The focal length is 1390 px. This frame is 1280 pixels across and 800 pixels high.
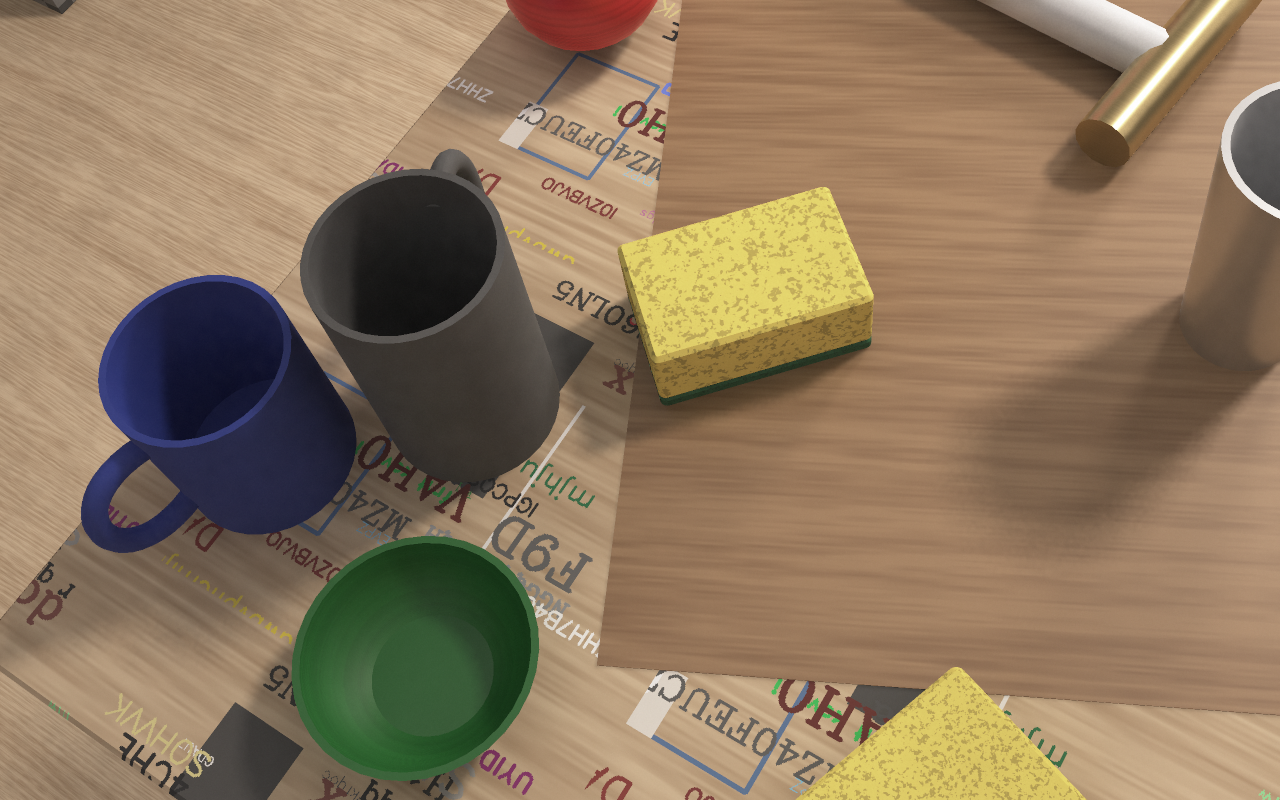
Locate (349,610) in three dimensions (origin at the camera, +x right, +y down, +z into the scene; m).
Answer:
(-0.113, 0.082, 0.541)

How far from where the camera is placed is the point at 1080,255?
0.597 m

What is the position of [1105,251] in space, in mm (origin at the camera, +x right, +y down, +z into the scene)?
(200, -64, 596)

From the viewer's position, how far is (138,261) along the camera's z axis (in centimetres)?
161.1

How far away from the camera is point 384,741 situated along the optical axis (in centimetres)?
52.4

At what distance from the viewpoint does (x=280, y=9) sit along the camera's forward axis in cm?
177.7

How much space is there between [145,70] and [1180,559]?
1.556m

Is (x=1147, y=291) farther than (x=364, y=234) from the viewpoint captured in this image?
Yes

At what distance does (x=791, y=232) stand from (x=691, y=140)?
10.2 centimetres

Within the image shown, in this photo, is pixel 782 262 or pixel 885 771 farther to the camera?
pixel 782 262

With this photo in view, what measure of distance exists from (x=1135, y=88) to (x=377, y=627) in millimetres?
394

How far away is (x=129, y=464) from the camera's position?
0.522 metres

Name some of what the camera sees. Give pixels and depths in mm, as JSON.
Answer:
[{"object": "sponge", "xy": [747, 295], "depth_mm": 561}, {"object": "bowl", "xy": [415, 658], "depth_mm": 543}]

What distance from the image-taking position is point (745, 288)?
0.563 m

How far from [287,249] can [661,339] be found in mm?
1126

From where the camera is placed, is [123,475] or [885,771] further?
[123,475]

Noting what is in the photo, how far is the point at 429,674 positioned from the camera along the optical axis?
0.539 metres

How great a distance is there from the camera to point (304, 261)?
0.502m
